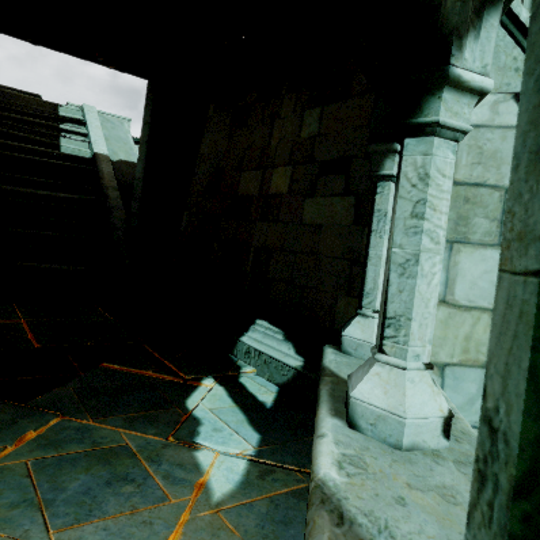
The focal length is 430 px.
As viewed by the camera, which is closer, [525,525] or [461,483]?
[525,525]

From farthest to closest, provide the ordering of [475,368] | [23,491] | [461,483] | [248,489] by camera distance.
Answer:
[475,368] → [248,489] → [23,491] → [461,483]

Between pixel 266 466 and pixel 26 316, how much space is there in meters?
3.87

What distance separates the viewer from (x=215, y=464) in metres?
2.70

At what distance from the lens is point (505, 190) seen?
3155 millimetres

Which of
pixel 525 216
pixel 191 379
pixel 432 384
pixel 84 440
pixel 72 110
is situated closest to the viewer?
pixel 525 216

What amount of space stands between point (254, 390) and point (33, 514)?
221 cm

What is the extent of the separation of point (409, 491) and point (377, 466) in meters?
0.15

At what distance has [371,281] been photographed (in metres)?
3.21

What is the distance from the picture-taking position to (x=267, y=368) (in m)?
4.32

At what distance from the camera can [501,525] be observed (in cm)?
61

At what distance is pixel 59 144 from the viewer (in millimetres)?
8854

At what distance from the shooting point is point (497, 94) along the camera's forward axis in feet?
10.3

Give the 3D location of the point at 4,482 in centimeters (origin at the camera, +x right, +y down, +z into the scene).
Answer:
(-134, 106, 220)

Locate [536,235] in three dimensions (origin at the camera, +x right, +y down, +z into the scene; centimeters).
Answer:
(35, -5, 59)

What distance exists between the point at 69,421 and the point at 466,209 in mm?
3119

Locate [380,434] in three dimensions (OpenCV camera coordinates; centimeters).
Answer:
(44, 65, 184)

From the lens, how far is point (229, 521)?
7.26 ft

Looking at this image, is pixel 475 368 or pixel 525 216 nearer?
pixel 525 216

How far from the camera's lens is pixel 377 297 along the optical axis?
10.4 ft

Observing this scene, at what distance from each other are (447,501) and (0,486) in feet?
6.68

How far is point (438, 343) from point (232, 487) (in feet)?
5.75

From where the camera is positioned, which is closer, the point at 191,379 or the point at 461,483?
the point at 461,483
